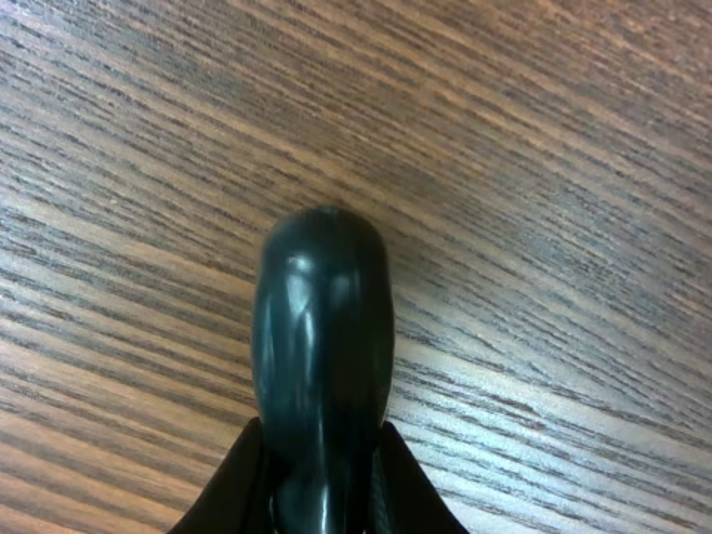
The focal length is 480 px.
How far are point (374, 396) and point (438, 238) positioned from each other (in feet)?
0.10

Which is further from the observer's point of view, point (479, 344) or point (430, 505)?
point (479, 344)

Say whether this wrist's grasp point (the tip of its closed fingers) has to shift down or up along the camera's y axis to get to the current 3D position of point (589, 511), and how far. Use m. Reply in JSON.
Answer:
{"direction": "down", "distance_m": 0.018}

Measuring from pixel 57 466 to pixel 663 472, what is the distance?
12.9 cm

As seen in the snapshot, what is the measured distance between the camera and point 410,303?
8.9 cm

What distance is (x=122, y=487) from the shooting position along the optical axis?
0.10 m

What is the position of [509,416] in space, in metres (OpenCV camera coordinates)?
(0.030, 0.030, 0.098)

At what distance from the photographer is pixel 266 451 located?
0.08 meters

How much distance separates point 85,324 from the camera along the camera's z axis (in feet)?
0.29

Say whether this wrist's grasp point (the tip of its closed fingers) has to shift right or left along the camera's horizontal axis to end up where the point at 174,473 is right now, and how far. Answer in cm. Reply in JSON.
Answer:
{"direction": "left", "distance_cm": 3.2}

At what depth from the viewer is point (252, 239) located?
0.276 feet

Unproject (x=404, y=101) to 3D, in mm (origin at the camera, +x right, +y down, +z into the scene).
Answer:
(8, -26, 77)

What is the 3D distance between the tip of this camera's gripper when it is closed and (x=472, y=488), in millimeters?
36

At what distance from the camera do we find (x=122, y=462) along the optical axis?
0.328 feet

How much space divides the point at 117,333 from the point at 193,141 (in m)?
0.04

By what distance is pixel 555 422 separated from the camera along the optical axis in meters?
0.10

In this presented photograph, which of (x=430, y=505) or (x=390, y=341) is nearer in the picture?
(x=430, y=505)

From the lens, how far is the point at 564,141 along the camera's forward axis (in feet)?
0.26

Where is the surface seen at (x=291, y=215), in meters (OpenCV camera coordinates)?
(-0.011, -0.009, 0.080)

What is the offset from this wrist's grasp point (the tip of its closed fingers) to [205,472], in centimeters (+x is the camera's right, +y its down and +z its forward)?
(-2.5, 1.0, 0.7)

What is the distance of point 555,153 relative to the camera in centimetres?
8.1

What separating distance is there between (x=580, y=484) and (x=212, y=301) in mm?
85

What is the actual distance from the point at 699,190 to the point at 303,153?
6.6 cm

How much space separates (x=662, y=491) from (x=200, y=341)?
10.1 centimetres
